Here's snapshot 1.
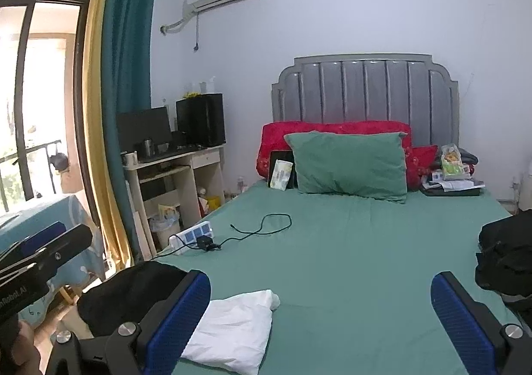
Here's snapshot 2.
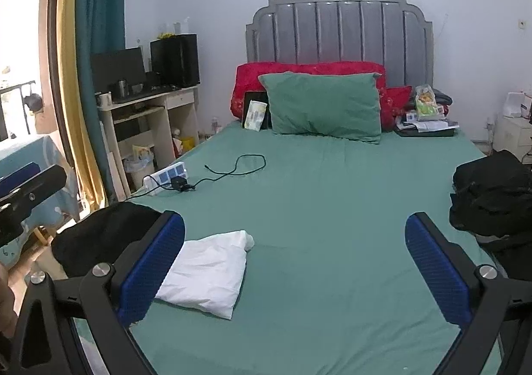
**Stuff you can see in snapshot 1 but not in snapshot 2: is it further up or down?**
Up.

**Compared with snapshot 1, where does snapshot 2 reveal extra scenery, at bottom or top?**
Bottom.

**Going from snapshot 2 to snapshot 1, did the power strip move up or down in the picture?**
Down.

